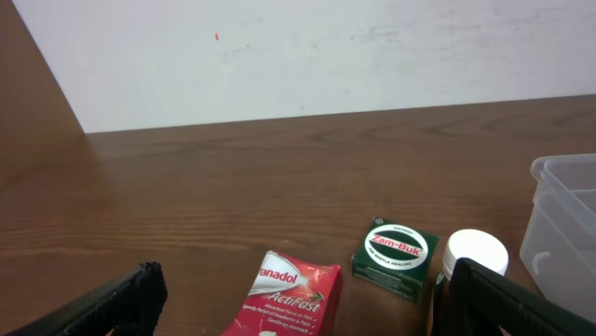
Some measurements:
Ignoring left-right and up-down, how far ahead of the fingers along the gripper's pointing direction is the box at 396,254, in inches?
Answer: About 5.4 inches.
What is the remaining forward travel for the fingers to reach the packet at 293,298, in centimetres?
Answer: About 9.4 centimetres.
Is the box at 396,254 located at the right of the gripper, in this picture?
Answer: Yes.
